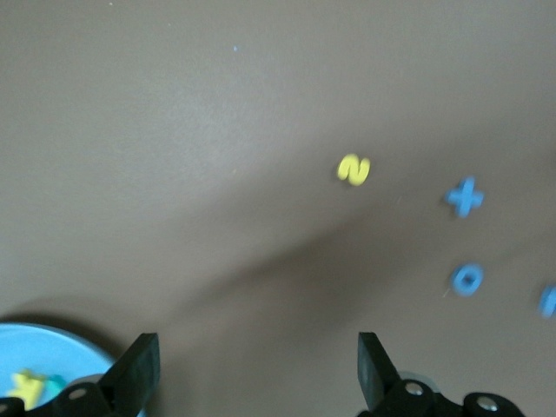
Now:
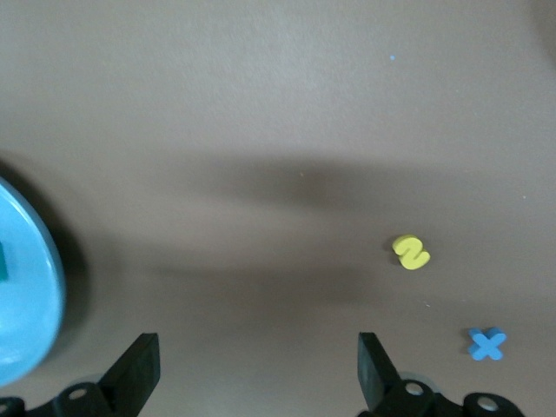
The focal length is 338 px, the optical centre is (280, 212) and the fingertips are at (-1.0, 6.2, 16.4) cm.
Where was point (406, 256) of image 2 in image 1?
[351, 175]
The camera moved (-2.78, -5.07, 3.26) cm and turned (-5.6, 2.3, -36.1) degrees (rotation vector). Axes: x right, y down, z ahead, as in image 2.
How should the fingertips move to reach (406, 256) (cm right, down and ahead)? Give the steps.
Same point in image 1: (351, 175)
Lens distortion: small
Corrected for the turn = (351, 175) rotated by (5.6, -2.3, 36.1) degrees = (357, 189)
Disparity in y = 189 - 256 = -67 px
Pixels from centre = 189 - 212 = -23 px
Depth = (focal length · move down - pixels from centre · move ahead) / disparity = (338 · (-5.07) - (-23) · 3.26) / (-67) = (-1713.66 - (-74.98)) / (-67) = -1638.68 / (-67) = 24.5 cm
Right of the camera = (x - centre x) · depth / focal length = (406 - 280) · 24.5 / 338 = 9.1 cm
Down from the camera = (y - centre y) · depth / focal length = (256 - 212) · 24.5 / 338 = 3.2 cm
From the fingertips = (right, down, depth) - fingertips = (9.1, 3.2, 24.5) - (-1.0, 6.2, 16.4) = (10.1, -3.0, 8.1) cm
Would the fingertips close on that exact spot? no
